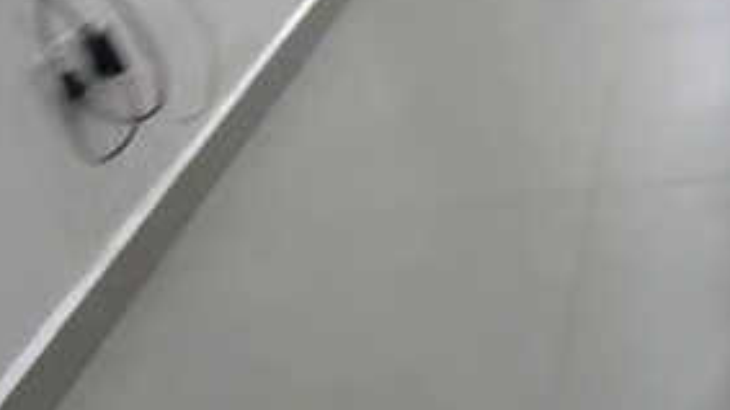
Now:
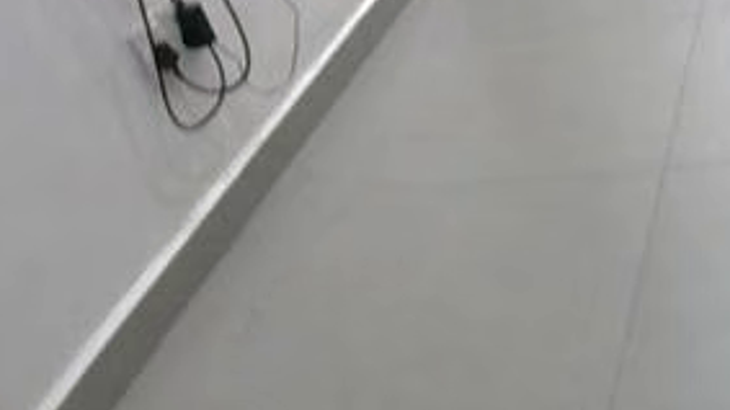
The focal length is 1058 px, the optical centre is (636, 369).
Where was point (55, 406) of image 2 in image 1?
out of view
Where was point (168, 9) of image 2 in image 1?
[75, 37]
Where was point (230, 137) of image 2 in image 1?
[146, 168]
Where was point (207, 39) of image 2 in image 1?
[118, 68]
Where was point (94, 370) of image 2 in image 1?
out of view
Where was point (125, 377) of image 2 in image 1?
out of view
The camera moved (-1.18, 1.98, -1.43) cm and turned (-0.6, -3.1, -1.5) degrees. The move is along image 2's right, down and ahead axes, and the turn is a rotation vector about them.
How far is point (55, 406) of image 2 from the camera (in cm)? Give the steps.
Match in image 1: out of view, so can't triangulate
Depth ≈ 125.1 cm
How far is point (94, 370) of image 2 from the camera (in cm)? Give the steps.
Match in image 1: out of view, so can't triangulate
Depth ≈ 131.0 cm
